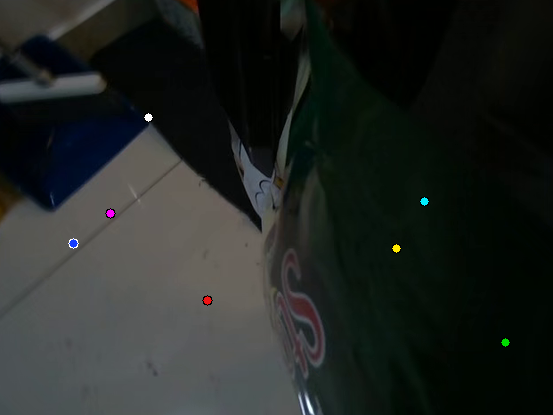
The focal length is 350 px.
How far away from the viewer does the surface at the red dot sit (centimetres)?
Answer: 48.3cm
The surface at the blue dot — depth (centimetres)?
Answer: 52.5cm
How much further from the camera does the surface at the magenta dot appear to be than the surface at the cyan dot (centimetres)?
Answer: 47.1cm
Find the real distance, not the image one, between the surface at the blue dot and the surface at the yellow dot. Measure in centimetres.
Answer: 56.6cm
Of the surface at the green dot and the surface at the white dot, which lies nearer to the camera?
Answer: the surface at the green dot
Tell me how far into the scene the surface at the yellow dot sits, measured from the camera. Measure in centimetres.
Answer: 6.4cm
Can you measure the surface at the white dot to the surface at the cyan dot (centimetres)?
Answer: 58.2cm
